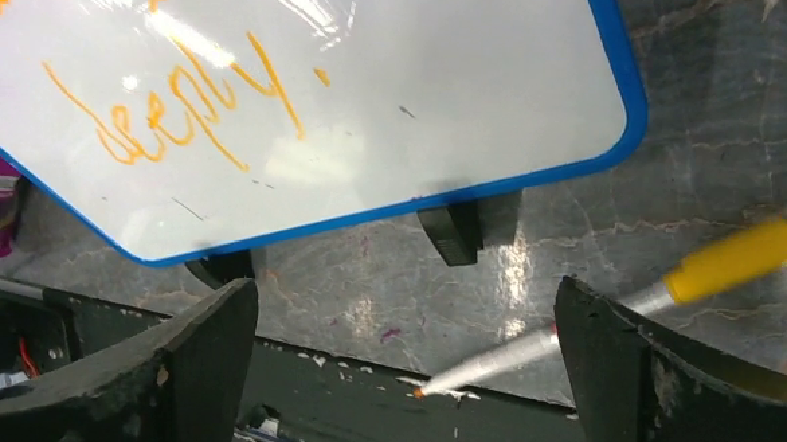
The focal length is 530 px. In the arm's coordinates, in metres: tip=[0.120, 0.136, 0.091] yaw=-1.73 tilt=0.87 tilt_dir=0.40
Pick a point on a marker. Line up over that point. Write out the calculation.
Marker: pixel (760, 249)
Going straight down, the gripper lands at: (514, 243)
Gap right in the picture ~ 0.087 m
Gap up in the picture ~ 0.008 m
Picture right, in the arm's axes = (cos(yaw), sin(yaw)) = (cos(-1.73), sin(-1.73)) = (-0.159, -0.987)
Picture up, in the arm's axes = (-sin(yaw), cos(yaw)) = (0.987, -0.159)
Move = gap right * picture right + gap up * picture up = 0.087 * (-0.159, -0.987) + 0.008 * (0.987, -0.159) = (-0.006, -0.087) m
Goal = tip + move = (0.120, 0.136) + (-0.006, -0.087) = (0.114, 0.049) m
Length of the move = sqrt((-0.006)**2 + (-0.087)**2) = 0.087 m
Lined up already (within 0.02 m)? 0.087 >= 0.02, so no
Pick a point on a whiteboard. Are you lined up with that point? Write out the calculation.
Whiteboard: pixel (220, 81)
Going straight down, the gripper lands at: (514, 243)
Gap right in the picture ~ -0.086 m
Gap up in the picture ~ 0.065 m
Picture right, in the arm's axes = (cos(yaw), sin(yaw)) = (cos(-1.73), sin(-1.73)) = (-0.159, -0.987)
Picture up, in the arm's axes = (-sin(yaw), cos(yaw)) = (0.987, -0.159)
Move = gap right * picture right + gap up * picture up = -0.086 * (-0.159, -0.987) + 0.065 * (0.987, -0.159) = (0.078, 0.075) m
Goal = tip + move = (0.120, 0.136) + (0.078, 0.075) = (0.198, 0.211) m
Length of the move = sqrt(0.078**2 + 0.075**2) = 0.108 m
Lined up (within 0.02 m)? 0.108 >= 0.02, so no
